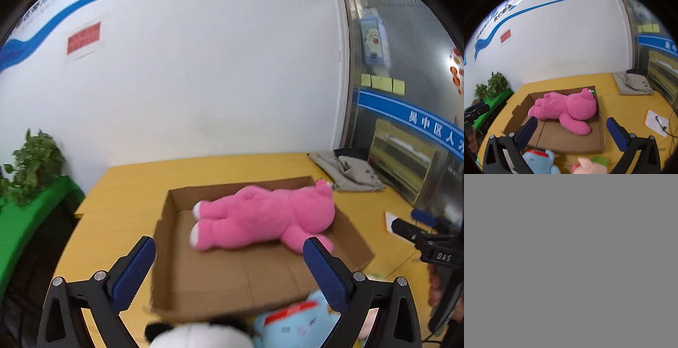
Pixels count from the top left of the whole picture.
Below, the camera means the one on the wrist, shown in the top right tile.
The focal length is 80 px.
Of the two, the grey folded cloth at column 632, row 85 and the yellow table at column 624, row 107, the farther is the grey folded cloth.
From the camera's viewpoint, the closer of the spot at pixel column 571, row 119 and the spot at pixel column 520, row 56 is the spot at pixel column 571, row 119.
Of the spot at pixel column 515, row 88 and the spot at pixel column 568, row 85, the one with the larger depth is the spot at pixel column 515, row 88.
